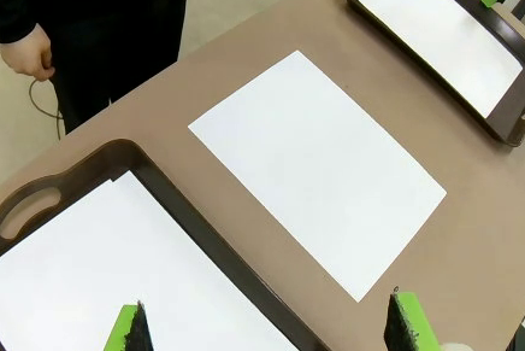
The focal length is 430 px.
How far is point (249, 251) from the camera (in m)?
0.488
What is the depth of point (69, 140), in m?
0.494
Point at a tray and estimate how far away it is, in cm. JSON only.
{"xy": [508, 122], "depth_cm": 64.2}
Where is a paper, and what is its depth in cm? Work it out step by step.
Pixel: (348, 192)
Opposite edges: (243, 87), (403, 247)
Size in pixels = sqrt((403 - 243)^2 + (247 - 87)^2) = 226 px
Actual size ≈ 29.7 cm
Depth = focal length * actual size / size in pixels = 430 * 29.7 / 226 = 56.5 cm
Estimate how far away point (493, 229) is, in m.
0.565
